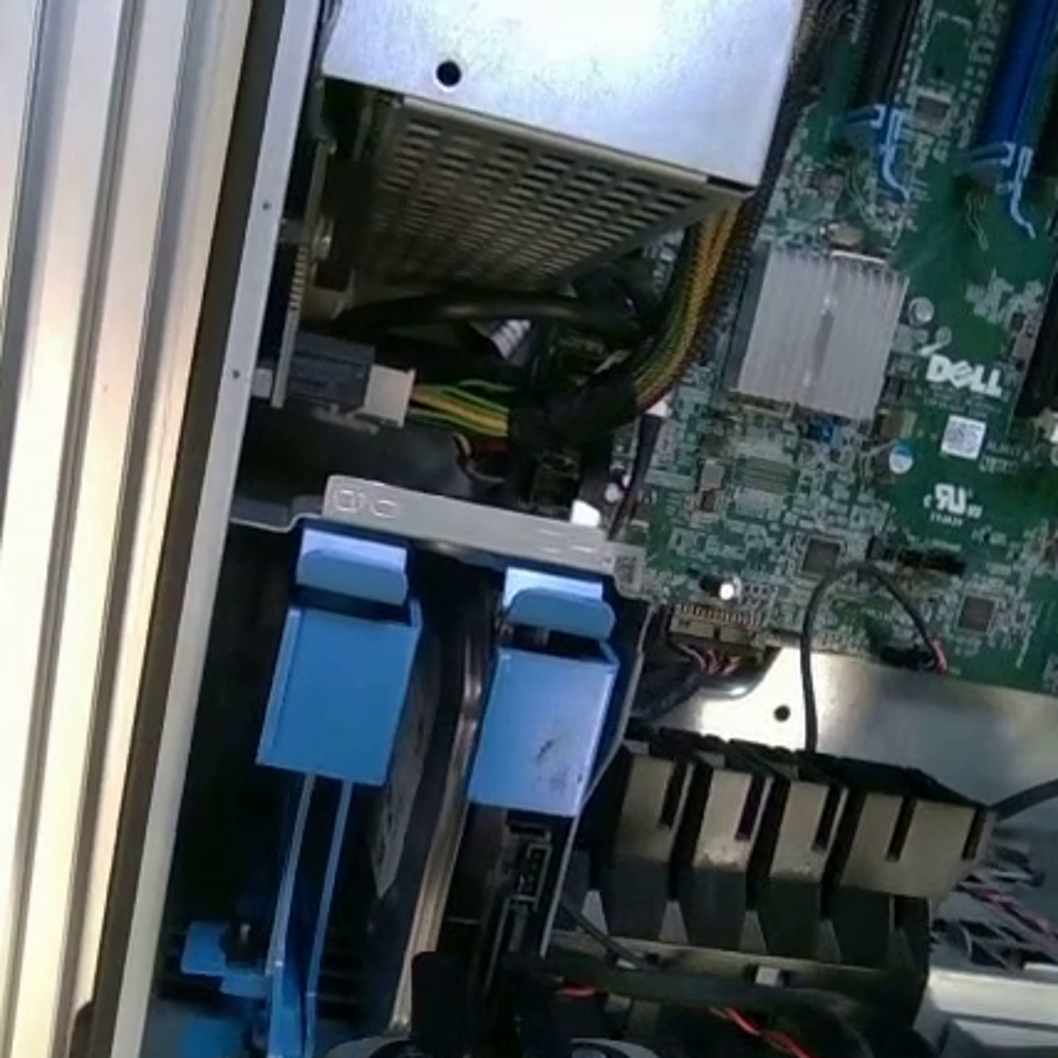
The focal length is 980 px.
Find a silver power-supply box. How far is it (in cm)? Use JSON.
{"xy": [543, 135], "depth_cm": 12.9}
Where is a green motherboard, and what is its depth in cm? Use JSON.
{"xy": [1051, 556], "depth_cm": 30.7}
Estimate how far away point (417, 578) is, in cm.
16.8
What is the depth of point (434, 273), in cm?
23.8
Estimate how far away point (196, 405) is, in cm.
12.9
